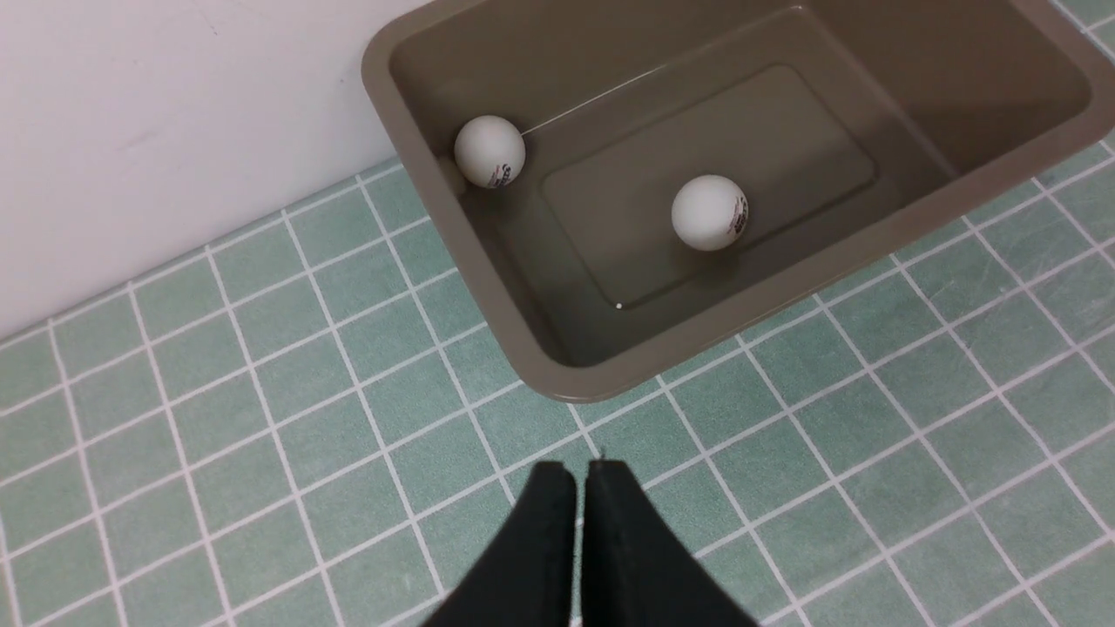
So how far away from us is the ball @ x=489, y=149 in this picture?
43.2 centimeters
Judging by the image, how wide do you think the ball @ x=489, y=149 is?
3.9 centimeters
